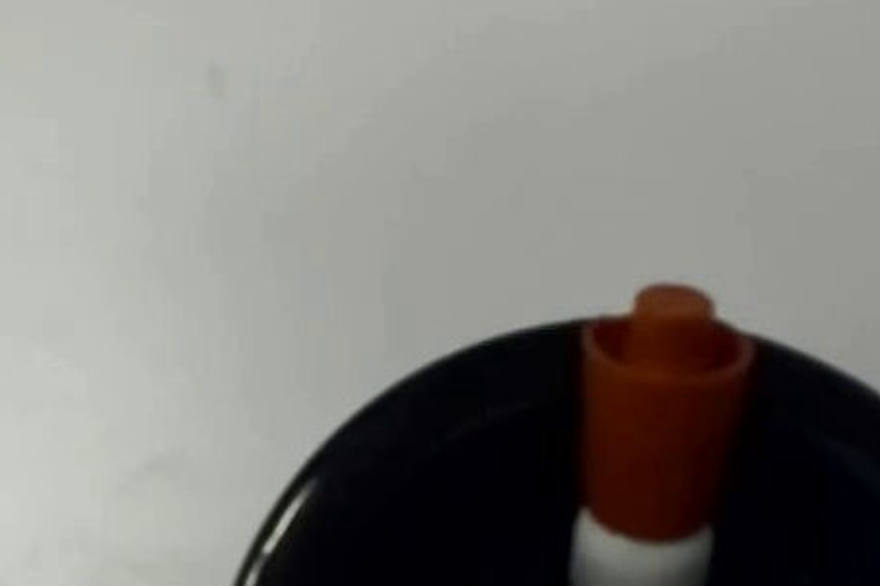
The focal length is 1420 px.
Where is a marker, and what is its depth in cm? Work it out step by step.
Pixel: (665, 356)
Opposite edges: (575, 529), (710, 556)
Size in the image = √((710 − 575)² + (556 − 529)²) = 138 px
Real size ≈ 1.6 cm
Distance = focal length × real size / size in the image = 1420 × 1.6 / 138 = 16.5 cm
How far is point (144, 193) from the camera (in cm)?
27.9
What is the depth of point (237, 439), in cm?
26.8
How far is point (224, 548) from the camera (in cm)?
26.3
